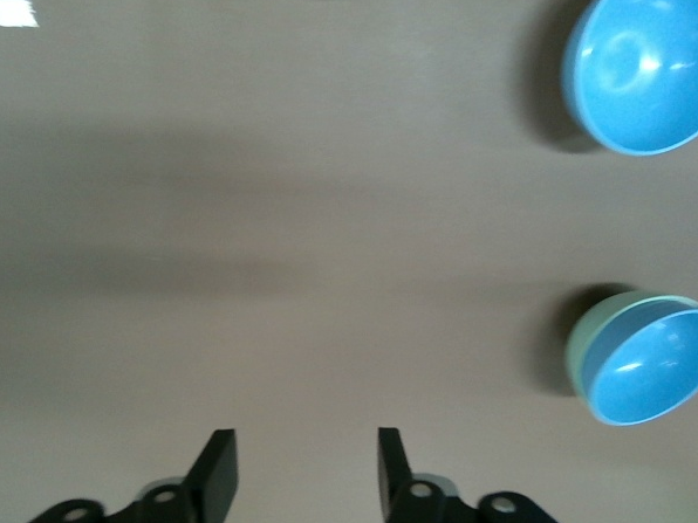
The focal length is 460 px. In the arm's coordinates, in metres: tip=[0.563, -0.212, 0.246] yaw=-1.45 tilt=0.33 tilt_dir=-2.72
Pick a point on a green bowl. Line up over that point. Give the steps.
Green bowl: at (581, 343)
Going straight down, the gripper lands at: (292, 238)
Error right in the image ≈ 0.256 m
Error up in the image ≈ -0.100 m
Image right, in the arm's axes = (cos(yaw), sin(yaw)) = (cos(-1.45), sin(-1.45)) = (0.121, -0.993)
Image up, in the arm's axes = (-sin(yaw), cos(yaw)) = (0.993, 0.121)
Move = error right · image right + error up · image up = 0.256 · (0.121, -0.993) + (-0.100) · (0.993, 0.121) = (-0.068, -0.266) m
New position = tip + move = (0.563, -0.212) + (-0.068, -0.266) = (0.495, -0.478) m
Length of the move = √((-0.068)² + (-0.266)²) = 0.275 m
Lined up to begin with (within 0.02 m)? 0.275 ≥ 0.02, so no
